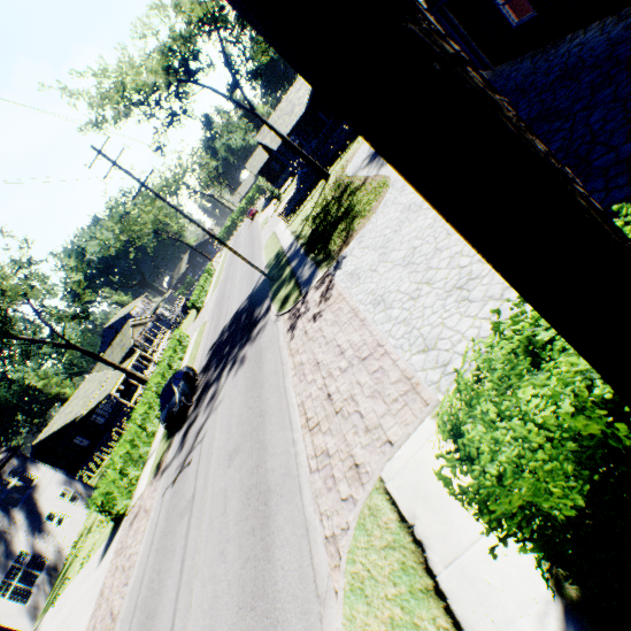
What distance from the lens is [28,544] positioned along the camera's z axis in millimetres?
23233

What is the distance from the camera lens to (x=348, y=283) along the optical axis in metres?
13.2

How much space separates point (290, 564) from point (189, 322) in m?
48.1

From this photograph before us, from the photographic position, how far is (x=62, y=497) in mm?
27319

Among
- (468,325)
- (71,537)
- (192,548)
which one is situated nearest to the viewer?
(468,325)

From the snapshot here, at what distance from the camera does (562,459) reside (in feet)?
8.68

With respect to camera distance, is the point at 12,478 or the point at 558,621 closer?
the point at 558,621

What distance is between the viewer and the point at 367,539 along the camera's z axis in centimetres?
602

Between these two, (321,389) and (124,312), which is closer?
(321,389)

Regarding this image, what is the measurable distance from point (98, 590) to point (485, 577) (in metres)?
17.7

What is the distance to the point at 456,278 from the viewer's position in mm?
8340

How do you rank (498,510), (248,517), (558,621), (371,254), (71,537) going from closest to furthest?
(498,510)
(558,621)
(248,517)
(371,254)
(71,537)

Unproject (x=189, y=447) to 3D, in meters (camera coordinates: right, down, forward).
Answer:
(-5.85, 6.08, 16.82)

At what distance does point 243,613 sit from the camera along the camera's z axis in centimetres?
744

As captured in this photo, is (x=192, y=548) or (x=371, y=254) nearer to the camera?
(x=192, y=548)

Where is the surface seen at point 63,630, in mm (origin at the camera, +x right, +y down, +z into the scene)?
(-10968, 13685, 15805)

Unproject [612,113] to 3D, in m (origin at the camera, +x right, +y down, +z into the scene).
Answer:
(5.89, -4.03, 7.50)

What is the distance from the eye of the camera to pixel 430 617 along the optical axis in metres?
4.62

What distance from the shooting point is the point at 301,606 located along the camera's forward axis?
6.38 meters

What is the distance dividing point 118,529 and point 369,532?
58.0ft

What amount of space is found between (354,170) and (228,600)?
2207 cm

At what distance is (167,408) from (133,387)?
3369 centimetres

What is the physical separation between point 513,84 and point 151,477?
22649mm
